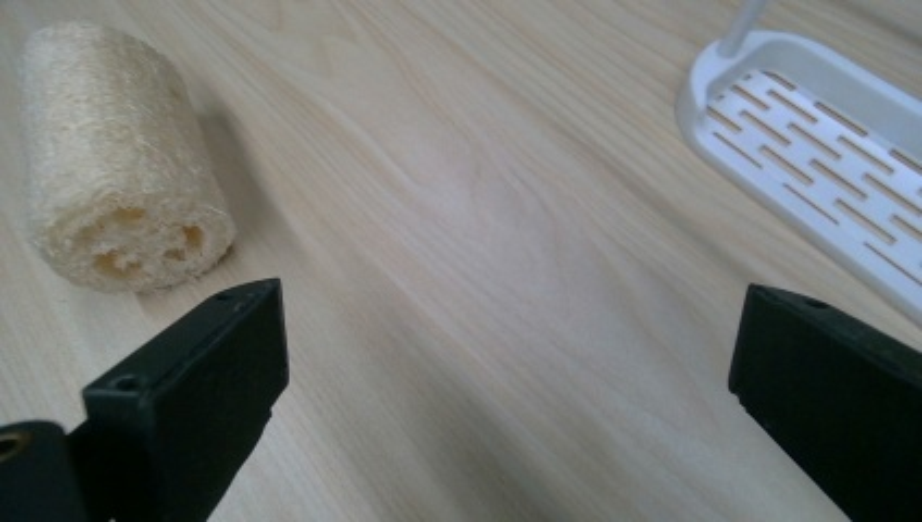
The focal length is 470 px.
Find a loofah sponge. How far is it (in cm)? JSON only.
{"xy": [116, 157], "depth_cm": 12.5}
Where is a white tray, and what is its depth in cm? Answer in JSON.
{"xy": [816, 120], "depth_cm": 18.5}
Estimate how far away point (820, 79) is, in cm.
18.6
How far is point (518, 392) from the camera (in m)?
0.143
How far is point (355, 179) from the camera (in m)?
0.179
